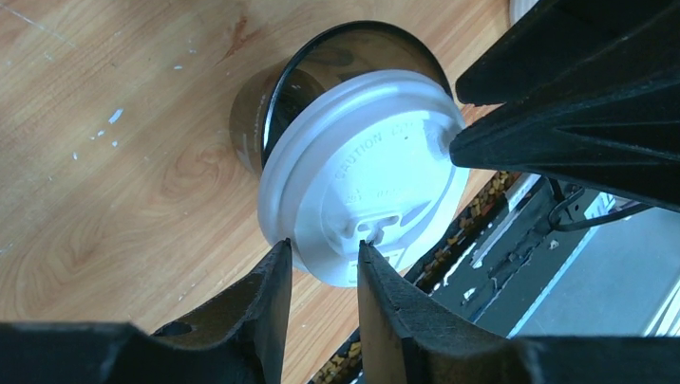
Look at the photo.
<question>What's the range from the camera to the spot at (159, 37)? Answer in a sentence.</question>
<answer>The spot at (159, 37) sits about 19.7 cm away.</answer>
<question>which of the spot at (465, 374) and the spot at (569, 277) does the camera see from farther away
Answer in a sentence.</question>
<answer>The spot at (569, 277), it's more distant.</answer>
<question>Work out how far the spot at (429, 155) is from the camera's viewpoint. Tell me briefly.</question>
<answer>14.7 cm from the camera.</answer>
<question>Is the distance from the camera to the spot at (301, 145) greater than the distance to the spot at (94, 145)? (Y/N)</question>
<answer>N</answer>
